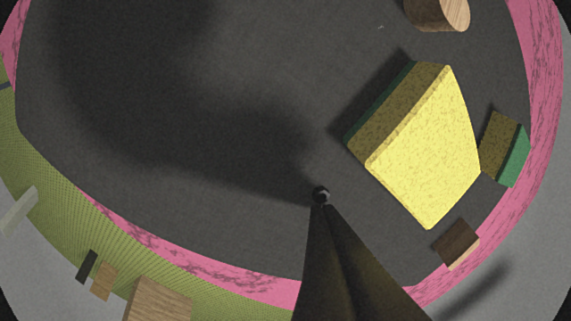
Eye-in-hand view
Lateral shift needed to align the end effector with the cylinder? [inches] Use a full sentence.
Seen from the wrist camera, the cylinder is offset from the fingertips by 1.9 in to the right.
Is the sponge at (419, 141) less than 1 in from where the fingers end?
no
Report the distance the block at (457, 243) lies ahead of the fingertips along the gripper's heading. [inches] Use a full sentence.
The fingertips would draw even with the block at (457, 243) after a forward move of 0.6 in.
